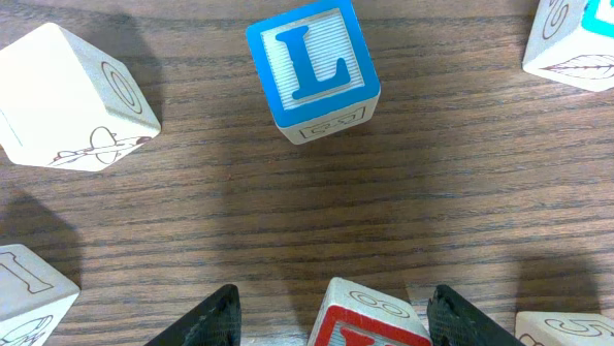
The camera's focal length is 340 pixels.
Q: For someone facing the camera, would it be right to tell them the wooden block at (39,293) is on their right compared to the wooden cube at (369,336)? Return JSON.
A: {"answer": "yes"}
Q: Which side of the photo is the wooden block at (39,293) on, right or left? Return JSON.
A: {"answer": "left"}
